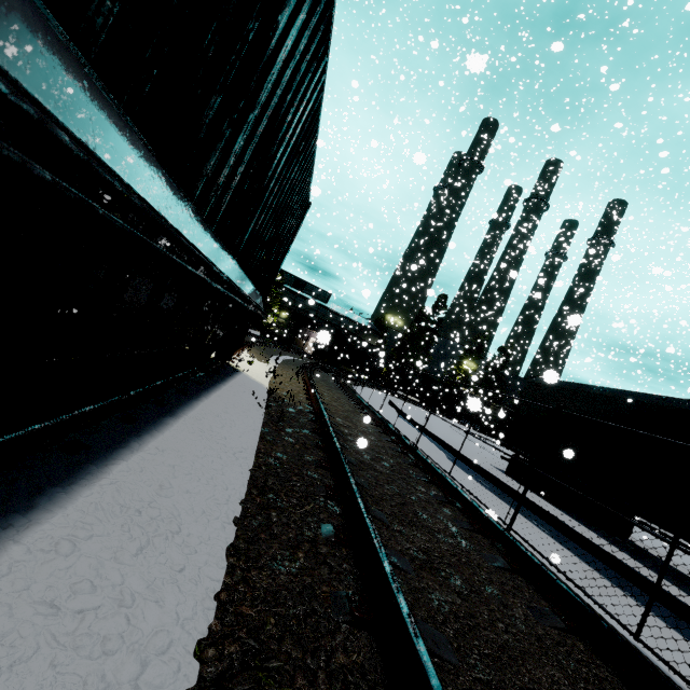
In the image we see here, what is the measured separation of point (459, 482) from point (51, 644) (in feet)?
25.5

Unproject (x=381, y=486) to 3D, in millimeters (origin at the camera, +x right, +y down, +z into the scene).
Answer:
(456, 1791, 4359)

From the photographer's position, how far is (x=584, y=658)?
100 inches

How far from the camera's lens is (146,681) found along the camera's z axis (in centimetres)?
118

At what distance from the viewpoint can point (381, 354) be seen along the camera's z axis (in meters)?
9.78

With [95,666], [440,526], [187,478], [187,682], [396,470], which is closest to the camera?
[95,666]

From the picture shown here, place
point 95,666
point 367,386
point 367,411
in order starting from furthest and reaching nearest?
point 367,386, point 367,411, point 95,666

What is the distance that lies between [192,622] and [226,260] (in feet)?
8.39

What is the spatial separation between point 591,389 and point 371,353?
31.4 m

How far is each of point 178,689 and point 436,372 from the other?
66.6 m

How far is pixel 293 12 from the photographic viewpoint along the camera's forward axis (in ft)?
7.76

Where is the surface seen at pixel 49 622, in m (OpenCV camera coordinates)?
(-1.01, 0.95, 1.18)

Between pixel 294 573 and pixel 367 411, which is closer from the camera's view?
pixel 294 573

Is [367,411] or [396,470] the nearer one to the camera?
[396,470]

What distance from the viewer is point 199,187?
7.04 feet

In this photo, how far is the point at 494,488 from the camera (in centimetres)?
1112

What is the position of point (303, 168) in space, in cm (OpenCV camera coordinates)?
(-63, -266, 520)

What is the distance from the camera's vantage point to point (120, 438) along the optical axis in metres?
2.46

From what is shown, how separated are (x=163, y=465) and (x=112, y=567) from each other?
97 cm

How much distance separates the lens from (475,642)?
216 centimetres

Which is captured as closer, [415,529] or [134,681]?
[134,681]

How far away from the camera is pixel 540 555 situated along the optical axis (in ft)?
15.8

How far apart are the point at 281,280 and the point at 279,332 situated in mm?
8208
